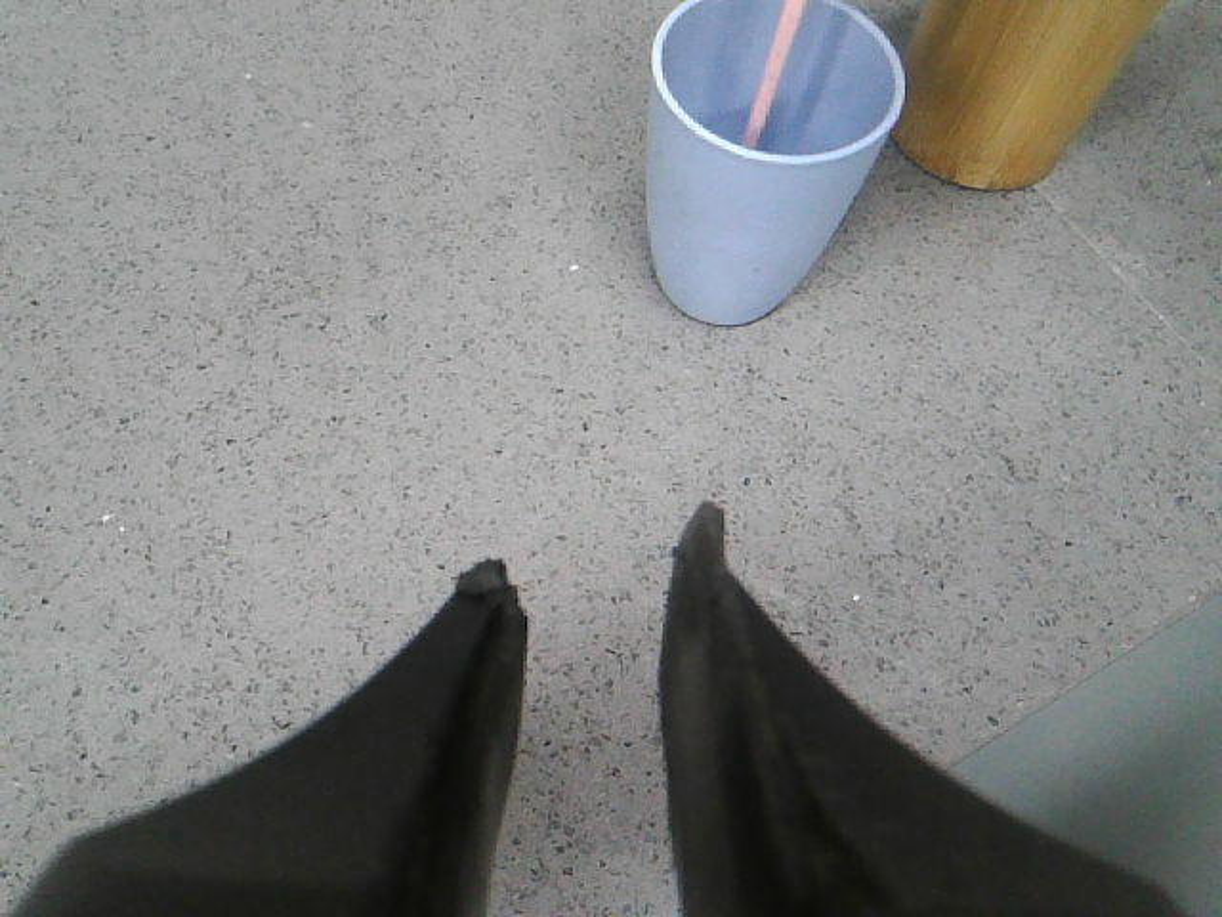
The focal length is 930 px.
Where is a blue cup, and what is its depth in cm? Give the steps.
Pixel: (745, 220)
Opposite edges: (648, 162), (873, 162)
Apparent size = 873 - 648 = 225 px
Real size ≈ 7.1 cm
Depth = focal length * real size / apparent size = 930 * 7.1 / 225 = 29.3 cm
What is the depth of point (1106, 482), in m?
0.348
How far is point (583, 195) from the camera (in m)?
0.401
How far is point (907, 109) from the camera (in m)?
0.409
